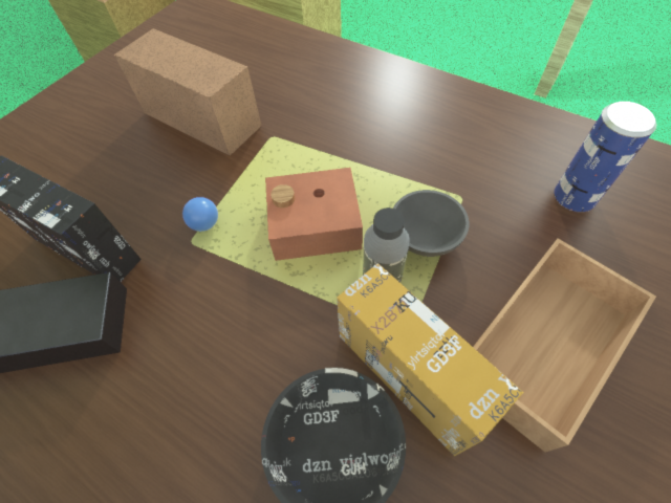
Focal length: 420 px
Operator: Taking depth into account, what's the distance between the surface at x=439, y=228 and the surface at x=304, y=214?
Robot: 17.2 cm
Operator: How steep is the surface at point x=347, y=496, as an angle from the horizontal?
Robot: 0°
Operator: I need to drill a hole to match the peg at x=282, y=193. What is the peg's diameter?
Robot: 2.7 cm
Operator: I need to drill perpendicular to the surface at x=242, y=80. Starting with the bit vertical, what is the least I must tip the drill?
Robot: 90°
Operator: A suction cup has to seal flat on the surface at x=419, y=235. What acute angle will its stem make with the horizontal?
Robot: 90°
